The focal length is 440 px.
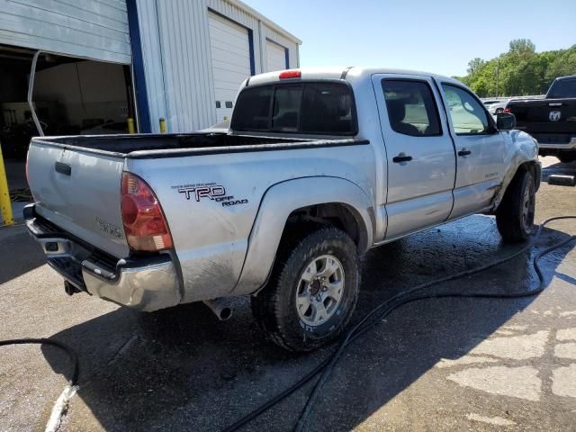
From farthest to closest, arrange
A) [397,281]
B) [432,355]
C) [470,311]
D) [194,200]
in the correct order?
1. [397,281]
2. [470,311]
3. [432,355]
4. [194,200]

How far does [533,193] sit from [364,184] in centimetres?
340

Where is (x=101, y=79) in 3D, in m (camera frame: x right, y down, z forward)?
(-7.02, -5.12, 16.50)

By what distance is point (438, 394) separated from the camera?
258 centimetres

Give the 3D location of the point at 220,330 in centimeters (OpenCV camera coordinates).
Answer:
(-52, 89, 339)

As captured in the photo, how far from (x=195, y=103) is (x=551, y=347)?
1036 cm

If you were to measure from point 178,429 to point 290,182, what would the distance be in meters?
1.51

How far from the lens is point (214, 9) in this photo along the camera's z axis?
12.4 meters

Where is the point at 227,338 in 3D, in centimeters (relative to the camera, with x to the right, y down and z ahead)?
(-45, 91, 326)

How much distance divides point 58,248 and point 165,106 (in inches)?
324

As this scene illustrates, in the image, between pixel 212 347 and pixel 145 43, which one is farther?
pixel 145 43

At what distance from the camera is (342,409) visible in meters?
2.46

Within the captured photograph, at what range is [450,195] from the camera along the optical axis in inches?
163

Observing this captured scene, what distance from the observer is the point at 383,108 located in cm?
344

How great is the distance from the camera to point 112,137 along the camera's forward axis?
3.81 metres

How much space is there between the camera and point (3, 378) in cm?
282

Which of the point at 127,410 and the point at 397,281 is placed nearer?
the point at 127,410

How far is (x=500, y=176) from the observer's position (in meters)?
4.82

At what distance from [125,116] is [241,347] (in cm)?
1517

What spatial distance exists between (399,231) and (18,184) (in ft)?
33.6

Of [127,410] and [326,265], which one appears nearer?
[127,410]

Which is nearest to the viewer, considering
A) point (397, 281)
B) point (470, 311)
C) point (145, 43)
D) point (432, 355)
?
point (432, 355)

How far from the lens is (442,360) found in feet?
9.62
